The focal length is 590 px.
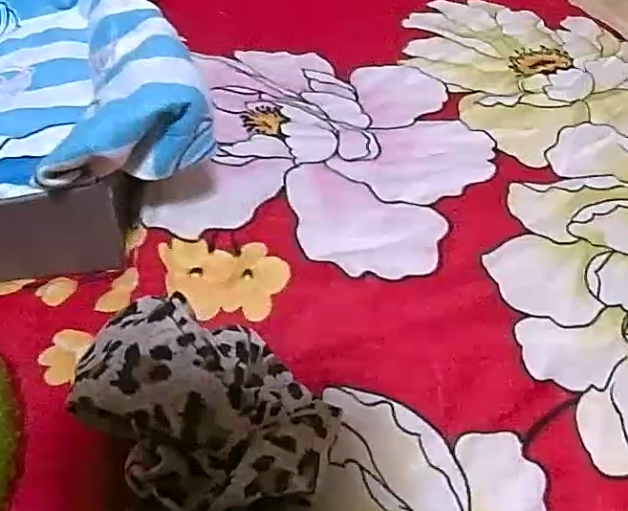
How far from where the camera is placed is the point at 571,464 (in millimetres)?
147

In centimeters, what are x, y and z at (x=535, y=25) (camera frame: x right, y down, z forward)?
(13.8, -14.3, 32.3)

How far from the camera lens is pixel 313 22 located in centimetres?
32.0

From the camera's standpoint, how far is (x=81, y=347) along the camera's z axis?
165mm

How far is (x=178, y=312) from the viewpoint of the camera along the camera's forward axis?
0.128 m

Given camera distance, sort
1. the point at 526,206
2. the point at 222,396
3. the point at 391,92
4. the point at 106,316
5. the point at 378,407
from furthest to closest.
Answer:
the point at 391,92 → the point at 526,206 → the point at 106,316 → the point at 378,407 → the point at 222,396

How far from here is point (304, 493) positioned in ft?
0.378

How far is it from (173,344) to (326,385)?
0.171ft

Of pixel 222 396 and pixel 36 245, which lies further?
pixel 36 245

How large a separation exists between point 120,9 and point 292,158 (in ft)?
0.330

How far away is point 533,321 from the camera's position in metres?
0.180

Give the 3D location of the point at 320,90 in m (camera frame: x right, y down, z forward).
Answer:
(0.005, -0.079, 0.273)

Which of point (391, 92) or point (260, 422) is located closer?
point (260, 422)

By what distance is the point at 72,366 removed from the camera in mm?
161

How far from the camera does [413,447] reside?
14.9 centimetres

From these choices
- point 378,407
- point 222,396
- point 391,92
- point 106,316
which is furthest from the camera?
point 391,92

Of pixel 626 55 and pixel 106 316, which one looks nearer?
pixel 106 316

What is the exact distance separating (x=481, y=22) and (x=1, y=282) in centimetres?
28.9

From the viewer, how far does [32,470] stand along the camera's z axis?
0.447 ft

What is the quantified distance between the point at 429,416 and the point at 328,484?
0.118ft

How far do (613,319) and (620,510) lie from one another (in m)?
0.065

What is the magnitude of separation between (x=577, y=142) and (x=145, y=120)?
0.614 ft

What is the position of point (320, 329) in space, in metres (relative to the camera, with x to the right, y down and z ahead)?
(0.002, 0.021, 0.170)
